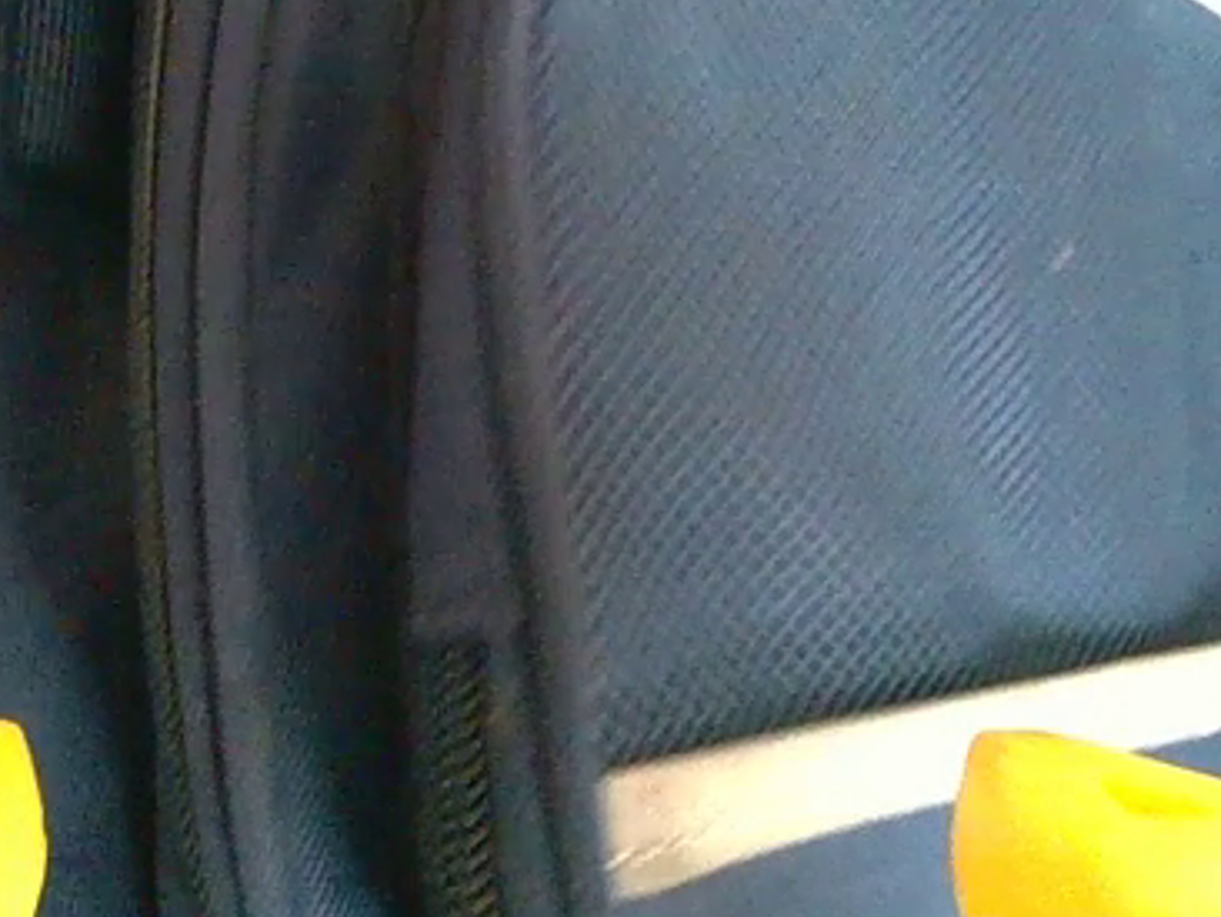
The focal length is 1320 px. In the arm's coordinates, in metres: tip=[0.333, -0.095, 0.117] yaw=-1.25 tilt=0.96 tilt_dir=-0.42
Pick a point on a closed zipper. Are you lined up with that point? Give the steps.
Closed zipper: at (488, 835)
Where the gripper would land if it went straight down: (26, 702)
Offset right in the image: about 0.018 m
Offset up in the image: about -0.009 m
Image right, in the arm's axes = (cos(yaw), sin(yaw)) = (cos(-1.25), sin(-1.25)) = (0.315, -0.949)
Image up, in the arm's axes = (-sin(yaw), cos(yaw)) = (0.949, 0.315)
Move = offset right * image right + offset up * image up = 0.018 * (0.315, -0.949) + (-0.009) * (0.949, 0.315) = (-0.003, -0.020) m
Target = tip + move = (0.333, -0.095) + (-0.003, -0.020) = (0.330, -0.115) m
Length of the move = sqrt((-0.003)^2 + (-0.020)^2) = 0.02022 m
Lined up (within 0.02 m)? 0.02022 >= 0.02, so no
